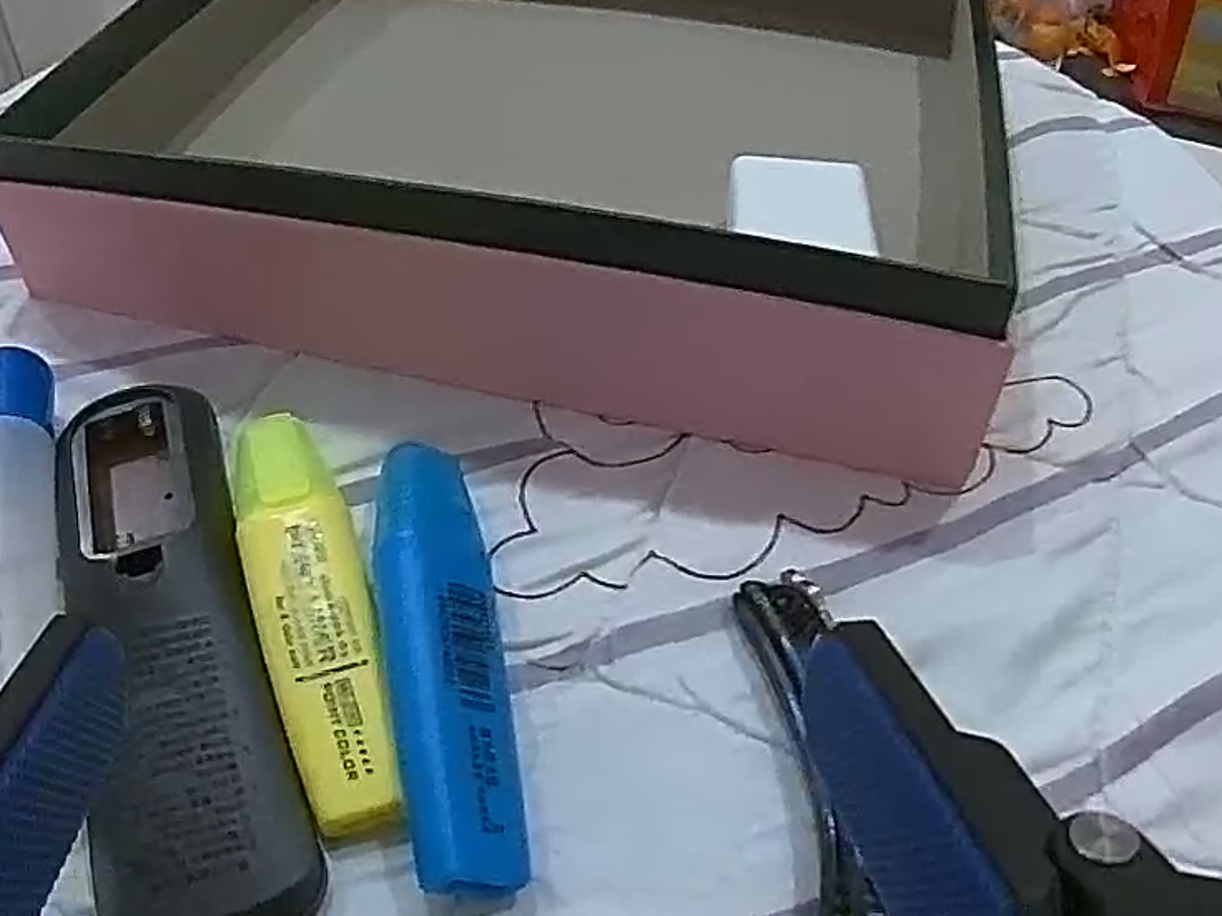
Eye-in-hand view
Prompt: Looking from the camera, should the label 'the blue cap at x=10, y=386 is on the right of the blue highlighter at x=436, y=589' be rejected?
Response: yes

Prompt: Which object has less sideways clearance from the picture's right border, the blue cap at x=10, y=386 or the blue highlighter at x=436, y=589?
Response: the blue highlighter

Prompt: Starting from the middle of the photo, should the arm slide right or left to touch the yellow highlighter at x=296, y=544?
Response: left

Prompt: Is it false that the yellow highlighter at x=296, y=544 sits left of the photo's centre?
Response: no

